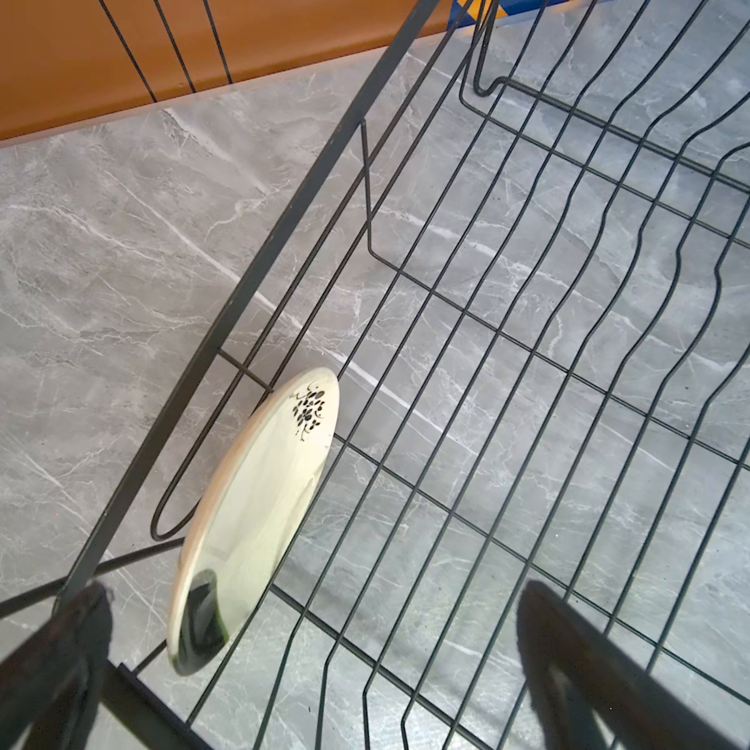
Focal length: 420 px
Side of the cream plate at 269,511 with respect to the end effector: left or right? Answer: left
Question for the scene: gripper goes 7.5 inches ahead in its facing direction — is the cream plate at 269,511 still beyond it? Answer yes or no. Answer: No.
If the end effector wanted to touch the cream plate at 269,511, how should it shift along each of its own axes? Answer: Left: 1.0 inches, down: 3.9 inches, forward: 5.1 inches.
